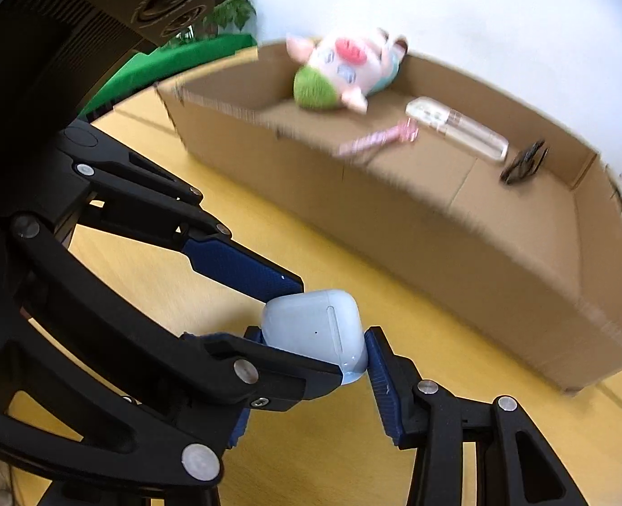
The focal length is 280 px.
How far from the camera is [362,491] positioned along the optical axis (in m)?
0.107

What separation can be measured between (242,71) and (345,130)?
14.8 cm

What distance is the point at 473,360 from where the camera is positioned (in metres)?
0.153

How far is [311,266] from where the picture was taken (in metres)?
0.197

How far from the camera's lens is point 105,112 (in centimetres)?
70.7

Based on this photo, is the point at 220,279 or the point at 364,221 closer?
the point at 220,279

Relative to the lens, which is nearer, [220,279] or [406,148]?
[220,279]

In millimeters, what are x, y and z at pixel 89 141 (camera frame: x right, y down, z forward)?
(-85, -44, 75)

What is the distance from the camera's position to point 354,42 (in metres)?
0.266

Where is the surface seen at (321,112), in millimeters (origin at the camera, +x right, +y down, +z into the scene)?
(14, -184, 331)

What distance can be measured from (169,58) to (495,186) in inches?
44.40

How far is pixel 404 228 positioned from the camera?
146mm

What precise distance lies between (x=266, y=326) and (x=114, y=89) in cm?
105.3

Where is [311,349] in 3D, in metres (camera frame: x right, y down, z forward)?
(0.000, 0.038, 0.106)

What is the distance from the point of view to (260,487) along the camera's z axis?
0.108 m

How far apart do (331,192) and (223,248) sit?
8.4cm

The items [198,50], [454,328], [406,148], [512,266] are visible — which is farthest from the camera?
[198,50]

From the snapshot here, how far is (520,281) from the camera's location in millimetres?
110

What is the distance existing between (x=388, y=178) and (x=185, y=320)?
5.95 inches

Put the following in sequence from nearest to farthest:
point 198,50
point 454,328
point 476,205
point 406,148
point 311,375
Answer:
point 311,375, point 454,328, point 476,205, point 406,148, point 198,50

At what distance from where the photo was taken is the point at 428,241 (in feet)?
0.461

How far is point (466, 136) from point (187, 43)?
125.6 cm

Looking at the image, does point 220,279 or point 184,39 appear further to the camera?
point 184,39
